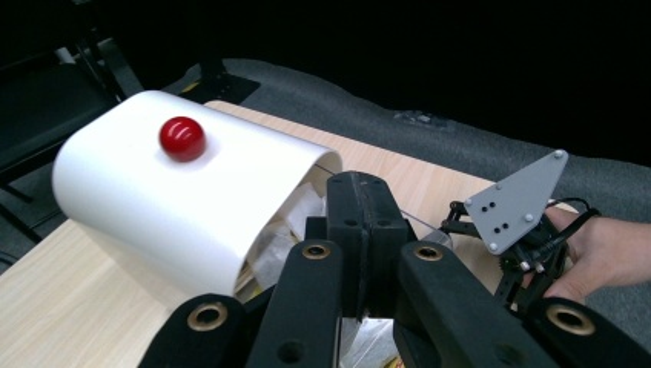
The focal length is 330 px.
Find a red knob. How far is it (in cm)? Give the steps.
Location: (183, 138)
Opposite edges: (182, 117), (182, 161)
Size in pixels = 161 - 117 = 44 px
Real size ≈ 2.6 cm
Distance = focal length × real size / size in pixels = 330 × 2.6 / 44 = 19.5 cm
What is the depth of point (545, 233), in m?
0.274
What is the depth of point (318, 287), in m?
0.062
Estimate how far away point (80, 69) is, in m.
1.132
